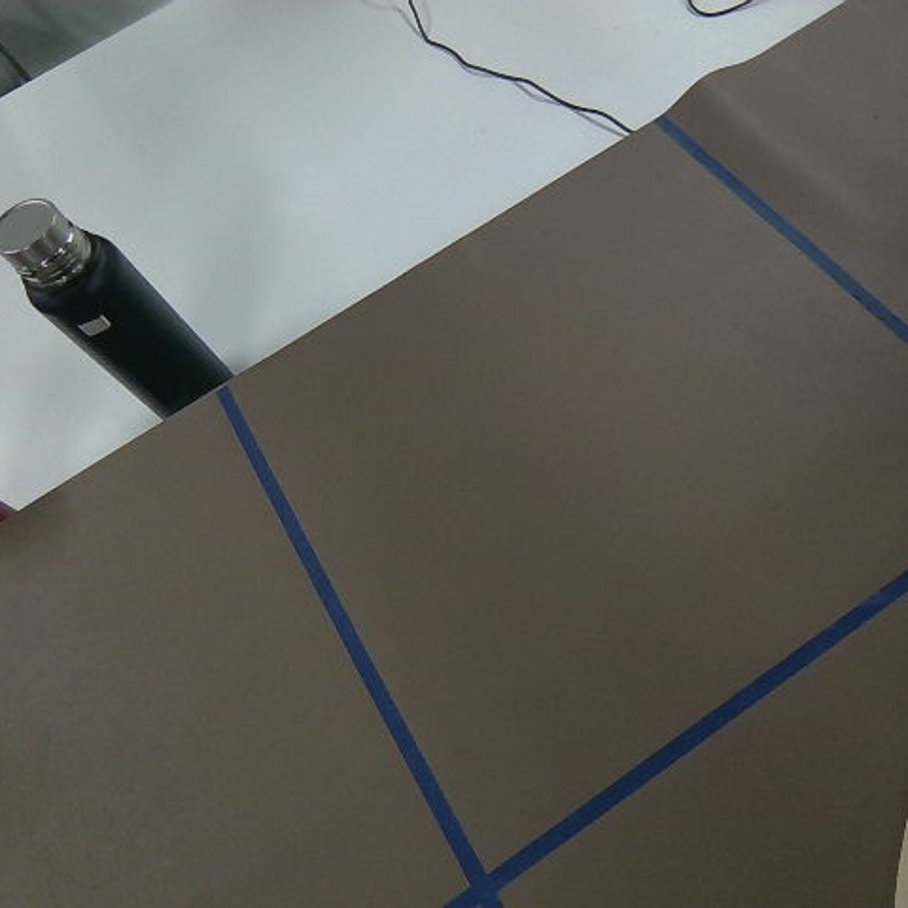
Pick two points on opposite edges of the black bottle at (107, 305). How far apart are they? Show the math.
Real size ≈ 6.5 cm
Edge pixels: (73, 340), (138, 274)
Size in the image = √((138 − 73)² + (340 − 274)²) = 93 px
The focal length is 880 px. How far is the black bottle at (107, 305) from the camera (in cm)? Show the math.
Distance = focal length × real size ÷ size in the image = 880 × 6.5 ÷ 93 = 61.5 cm
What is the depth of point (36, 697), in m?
0.559
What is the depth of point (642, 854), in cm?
45.7
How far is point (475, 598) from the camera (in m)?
0.539
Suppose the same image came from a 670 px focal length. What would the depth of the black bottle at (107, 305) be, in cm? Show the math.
Distance = focal length × real size ÷ size in the image = 670 × 6.5 ÷ 93 = 46.8 cm
